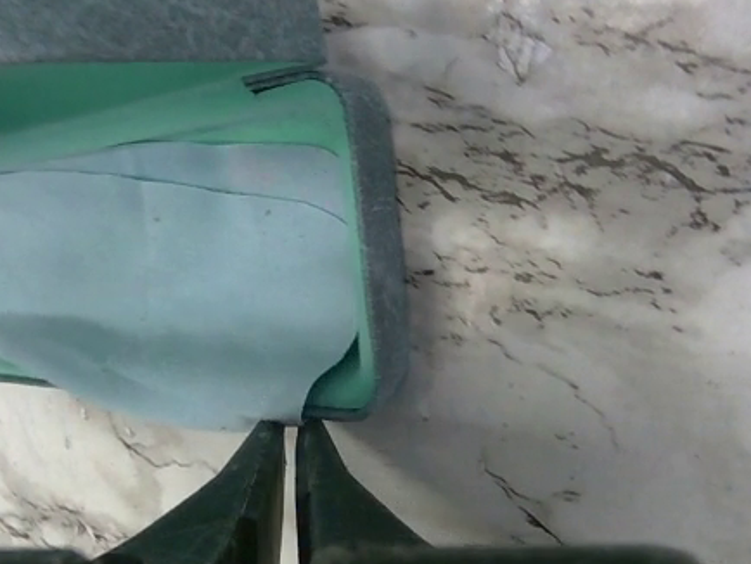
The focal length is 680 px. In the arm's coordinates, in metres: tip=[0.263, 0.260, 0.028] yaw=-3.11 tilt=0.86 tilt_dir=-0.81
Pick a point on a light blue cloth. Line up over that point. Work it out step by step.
Light blue cloth: pixel (179, 303)
Spot straight below the gripper: (290, 432)
Error right in the picture ≈ -0.039 m
Error up in the picture ≈ 0.023 m
Picture right, in the arm's axes = (cos(yaw), sin(yaw)) = (cos(-3.11), sin(-3.11)) = (-1.000, -0.032)
Picture up, in the arm's axes = (-sin(yaw), cos(yaw)) = (0.032, -1.000)
Move = error right × picture right + error up × picture up = -0.039 × (-1.000, -0.032) + 0.023 × (0.032, -1.000) = (0.040, -0.022) m
Goal = tip + move = (0.263, 0.260) + (0.040, -0.022) = (0.303, 0.238) m
Distance to move = √(0.040² + (-0.022)²) = 0.046 m
Lined up to begin with (within 0.02 m)? 0.046 ≥ 0.02, so no
